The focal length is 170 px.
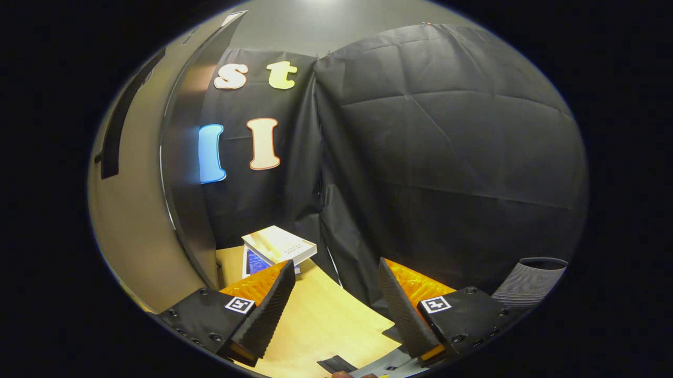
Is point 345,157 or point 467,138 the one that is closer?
point 467,138

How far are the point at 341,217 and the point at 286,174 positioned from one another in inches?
16.34

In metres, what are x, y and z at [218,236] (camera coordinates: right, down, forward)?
(-0.573, 0.240, 0.632)

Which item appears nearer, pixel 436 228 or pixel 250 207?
pixel 436 228

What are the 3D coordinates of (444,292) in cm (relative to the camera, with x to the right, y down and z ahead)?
(7.0, 7.4, 7.3)

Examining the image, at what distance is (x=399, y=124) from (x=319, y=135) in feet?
1.742

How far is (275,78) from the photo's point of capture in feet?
2.355

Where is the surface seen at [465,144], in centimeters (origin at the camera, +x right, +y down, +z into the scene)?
(36.9, -15.8, 35.7)

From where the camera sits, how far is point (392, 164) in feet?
1.881

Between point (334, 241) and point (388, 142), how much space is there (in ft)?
2.244

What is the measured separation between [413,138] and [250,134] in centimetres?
72.8

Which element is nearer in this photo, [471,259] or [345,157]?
[471,259]

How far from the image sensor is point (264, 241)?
557mm

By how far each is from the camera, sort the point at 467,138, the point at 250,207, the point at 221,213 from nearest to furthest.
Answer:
the point at 467,138 < the point at 221,213 < the point at 250,207

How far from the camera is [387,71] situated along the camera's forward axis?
0.468 m

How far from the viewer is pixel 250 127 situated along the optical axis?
27.16 inches

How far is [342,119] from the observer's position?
729 mm

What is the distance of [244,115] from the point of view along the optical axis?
0.656 metres

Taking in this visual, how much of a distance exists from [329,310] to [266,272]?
1.357 ft

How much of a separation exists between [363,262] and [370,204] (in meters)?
0.406

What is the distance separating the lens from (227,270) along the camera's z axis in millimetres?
494

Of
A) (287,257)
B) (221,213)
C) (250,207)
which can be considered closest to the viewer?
(287,257)

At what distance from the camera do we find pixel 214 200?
1.981 ft
